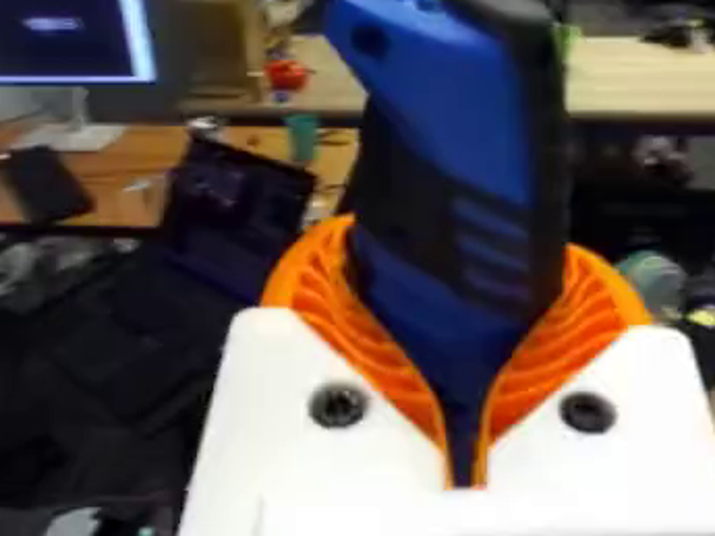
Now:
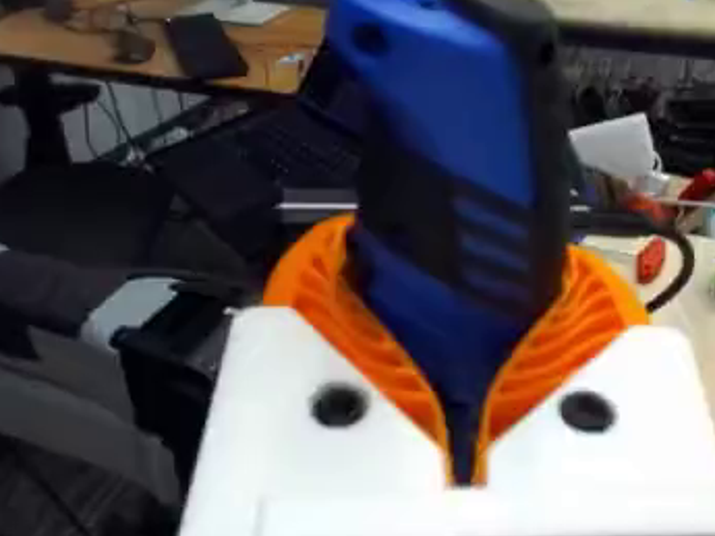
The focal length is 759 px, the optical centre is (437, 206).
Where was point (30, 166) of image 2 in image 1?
out of view
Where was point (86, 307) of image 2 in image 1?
out of view
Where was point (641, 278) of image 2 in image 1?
hidden
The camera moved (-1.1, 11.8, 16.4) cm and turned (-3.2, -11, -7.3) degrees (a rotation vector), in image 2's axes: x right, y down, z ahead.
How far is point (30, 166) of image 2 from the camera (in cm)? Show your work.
Same point in image 1: out of view, so can't triangulate
Estimated depth ≈ 186.9 cm
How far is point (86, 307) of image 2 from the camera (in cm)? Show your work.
Same point in image 1: out of view, so can't triangulate
Estimated depth ≈ 40.4 cm
